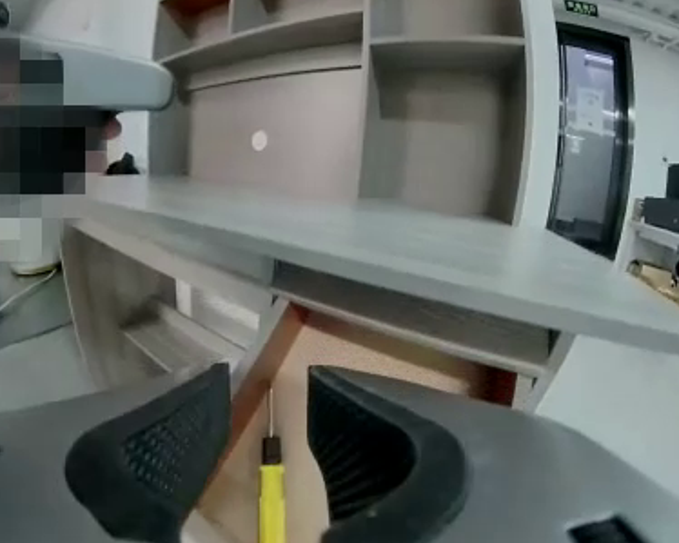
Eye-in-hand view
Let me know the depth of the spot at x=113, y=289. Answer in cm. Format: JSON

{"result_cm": 59.3}

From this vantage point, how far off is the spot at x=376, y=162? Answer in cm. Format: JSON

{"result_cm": 51.5}

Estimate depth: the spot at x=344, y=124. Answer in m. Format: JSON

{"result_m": 0.551}

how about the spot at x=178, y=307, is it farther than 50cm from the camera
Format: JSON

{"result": true}

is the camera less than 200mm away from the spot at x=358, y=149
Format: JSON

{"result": false}

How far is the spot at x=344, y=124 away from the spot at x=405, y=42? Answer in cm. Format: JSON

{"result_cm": 22.6}

